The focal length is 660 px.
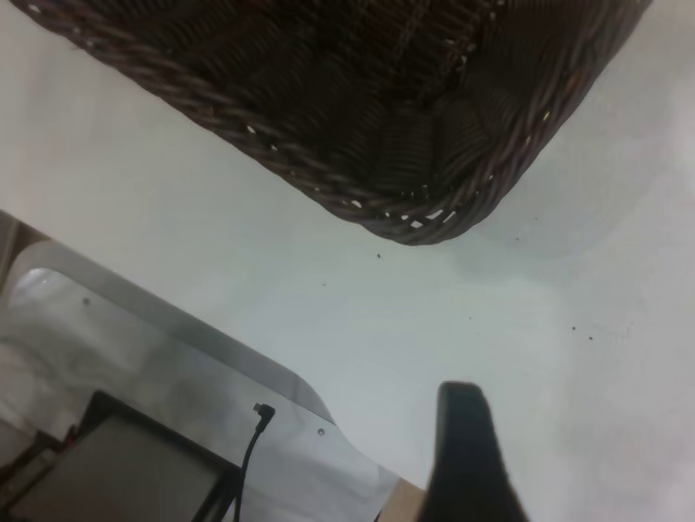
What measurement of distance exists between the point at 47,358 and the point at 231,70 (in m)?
0.710

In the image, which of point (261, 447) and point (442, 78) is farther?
point (261, 447)

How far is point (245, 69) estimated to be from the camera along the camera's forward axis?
26.3 centimetres

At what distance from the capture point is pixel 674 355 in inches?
13.10

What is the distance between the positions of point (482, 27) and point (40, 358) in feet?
2.466

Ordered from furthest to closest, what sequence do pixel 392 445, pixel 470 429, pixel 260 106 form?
pixel 392 445 → pixel 260 106 → pixel 470 429

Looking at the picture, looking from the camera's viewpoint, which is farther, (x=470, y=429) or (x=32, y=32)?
(x=32, y=32)

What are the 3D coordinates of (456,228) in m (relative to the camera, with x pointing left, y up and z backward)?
(-0.041, 0.013, -0.235)

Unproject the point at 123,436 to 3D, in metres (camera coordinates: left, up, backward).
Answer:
(0.262, -0.205, -0.801)

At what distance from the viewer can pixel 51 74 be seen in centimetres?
35.5

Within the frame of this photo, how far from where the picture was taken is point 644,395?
13.41 inches

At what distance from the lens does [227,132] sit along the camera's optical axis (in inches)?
9.57

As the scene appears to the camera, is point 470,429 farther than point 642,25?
No

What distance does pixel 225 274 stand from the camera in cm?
36.7

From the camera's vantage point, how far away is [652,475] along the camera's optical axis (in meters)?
0.351

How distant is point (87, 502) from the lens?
2.330 feet

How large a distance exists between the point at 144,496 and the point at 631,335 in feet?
1.906

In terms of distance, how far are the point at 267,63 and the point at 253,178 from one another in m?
0.084

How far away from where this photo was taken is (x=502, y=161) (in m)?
0.225

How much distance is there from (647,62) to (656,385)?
15.8 cm

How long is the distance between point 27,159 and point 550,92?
0.943ft

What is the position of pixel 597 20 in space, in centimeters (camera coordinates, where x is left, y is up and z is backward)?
(-8.0, 7.7, -20.8)

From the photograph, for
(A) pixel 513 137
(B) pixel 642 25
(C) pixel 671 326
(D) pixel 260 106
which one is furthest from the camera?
(C) pixel 671 326
